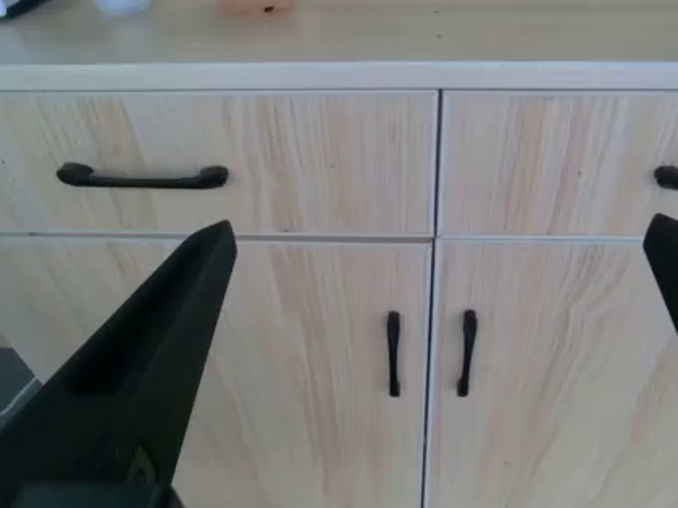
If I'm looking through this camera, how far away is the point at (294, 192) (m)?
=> ~0.436 m
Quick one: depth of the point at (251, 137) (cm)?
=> ~40.3 cm
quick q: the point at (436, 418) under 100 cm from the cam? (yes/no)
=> yes
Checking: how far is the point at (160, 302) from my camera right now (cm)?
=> ~9.7 cm
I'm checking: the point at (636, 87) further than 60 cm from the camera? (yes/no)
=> no
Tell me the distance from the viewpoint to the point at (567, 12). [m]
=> ~0.412 m
